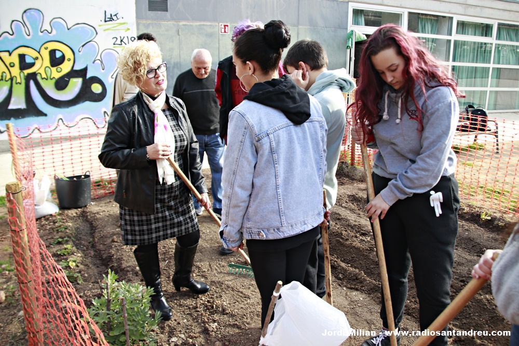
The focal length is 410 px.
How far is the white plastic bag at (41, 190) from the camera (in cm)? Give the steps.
Opposite edges: (42, 177), (43, 203)
Physical size ≈ 32.2 cm
Apparent size = √((43 - 42)² + (203 - 177)²) = 26 px
Distance = focal length · physical size / apparent size = 410 · 32.2 / 26 = 507.8 cm
